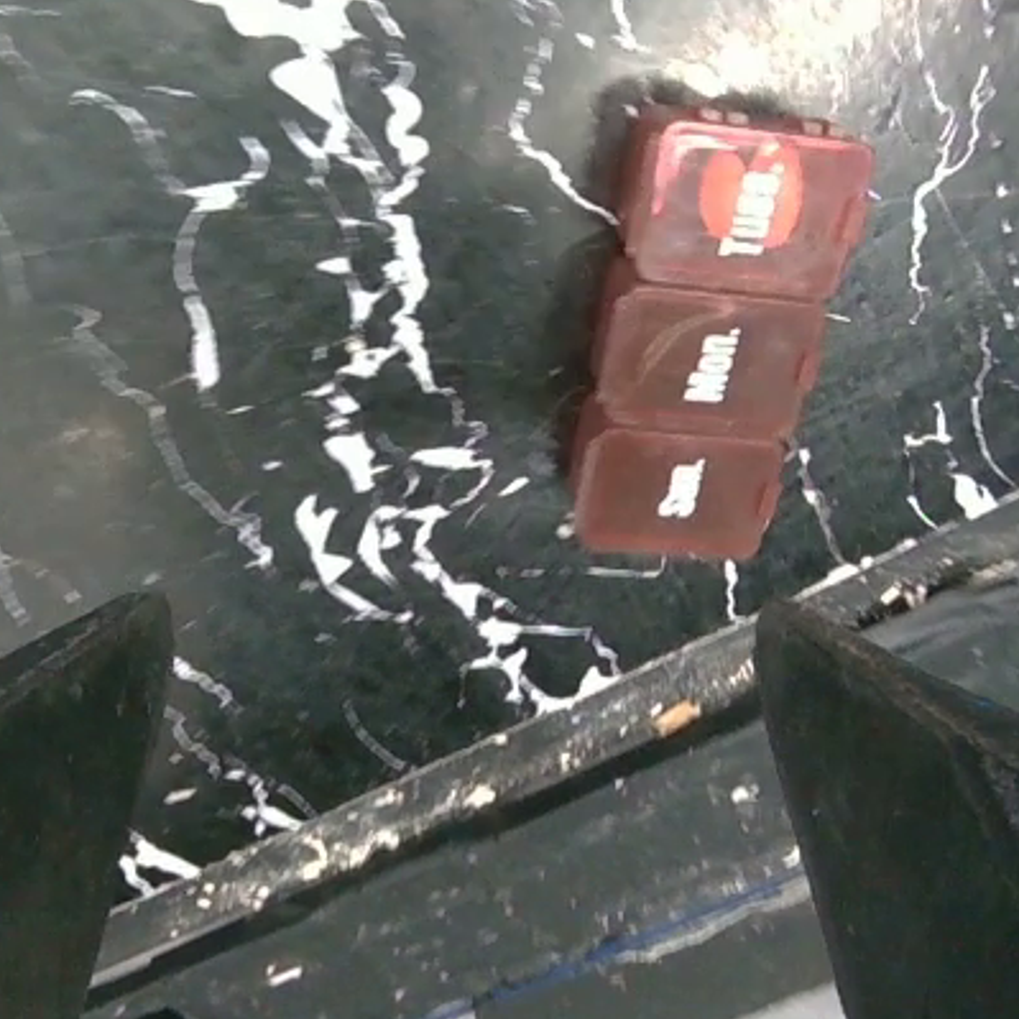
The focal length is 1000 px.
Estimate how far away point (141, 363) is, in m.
0.202
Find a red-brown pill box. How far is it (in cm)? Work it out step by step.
Pixel: (739, 205)
Opposite edges: (733, 288), (755, 124)
Apparent span = √((755 - 733)² + (288 - 124)²) = 165 px
Actual span ≈ 2.8 cm
Depth = focal length × actual span / apparent span = 1000 × 2.8 / 165 = 17.0 cm
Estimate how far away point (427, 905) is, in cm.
29.7
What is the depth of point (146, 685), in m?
0.135
